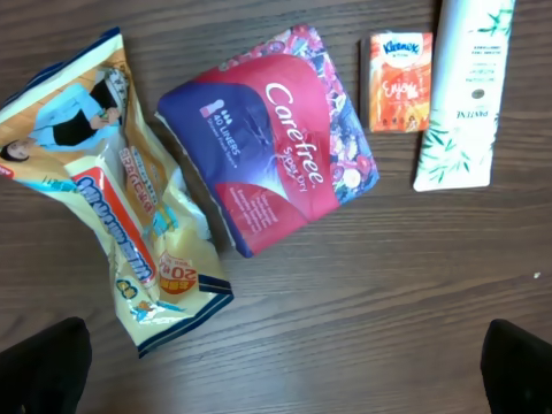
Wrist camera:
Input: Working up from the photo's lower edge, would the purple soft-plastic Carefree pack be met later than the small orange tissue packet seen at (400,79)?
A) no B) yes
Output: A
Input: If the purple soft-plastic Carefree pack and the small orange tissue packet seen at (400,79) swapped places, would the purple soft-plastic Carefree pack end up farther right in the picture?
A) no B) yes
Output: B
Input: To drag the purple soft-plastic Carefree pack away from the small orange tissue packet seen at (400,79), should I pull it rightward in the picture?
A) no B) yes
Output: A
